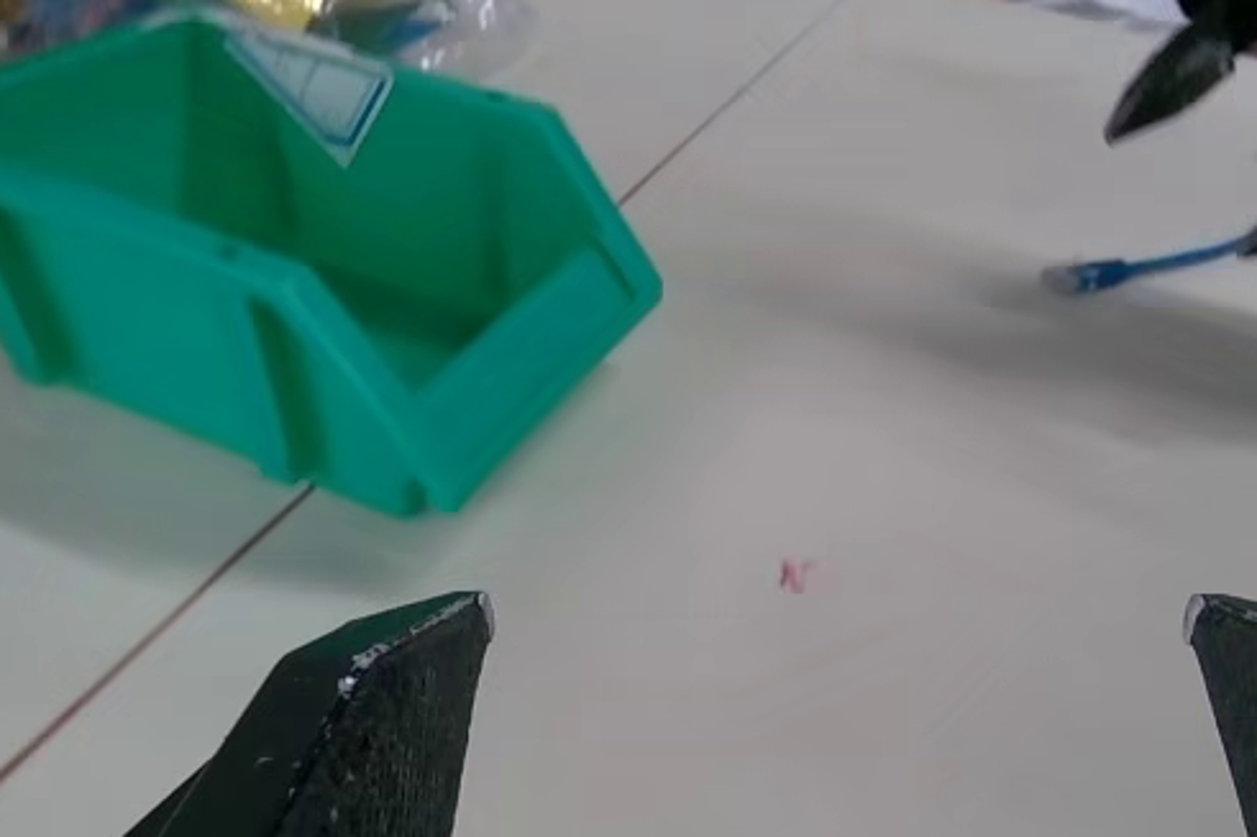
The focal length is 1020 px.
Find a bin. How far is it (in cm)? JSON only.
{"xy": [257, 323], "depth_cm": 23.5}
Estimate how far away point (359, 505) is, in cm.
27.8
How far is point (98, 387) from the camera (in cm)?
29.1
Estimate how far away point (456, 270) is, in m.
0.328
